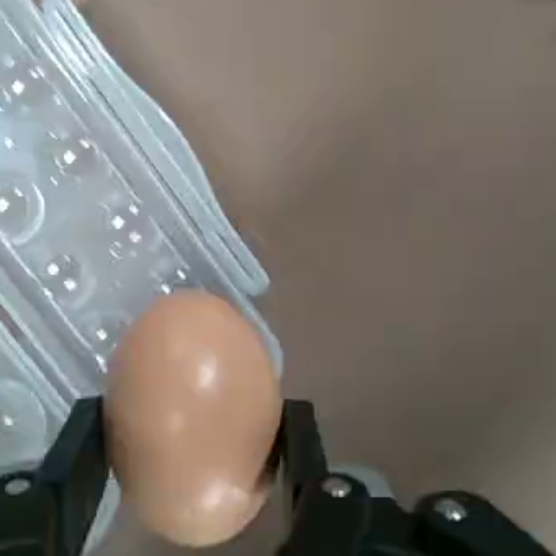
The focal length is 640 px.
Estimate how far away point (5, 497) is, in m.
0.10
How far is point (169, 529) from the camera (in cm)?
14.4
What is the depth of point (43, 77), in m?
0.35
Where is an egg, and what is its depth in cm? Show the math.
Pixel: (192, 399)
Opposite edges: (192, 290), (192, 545)
Span in the image = 545 − 290 = 255 px
Real span ≈ 5.8 cm
Distance from the camera = focal length × real span ÷ span in the image = 640 × 5.8 ÷ 255 = 14.6 cm
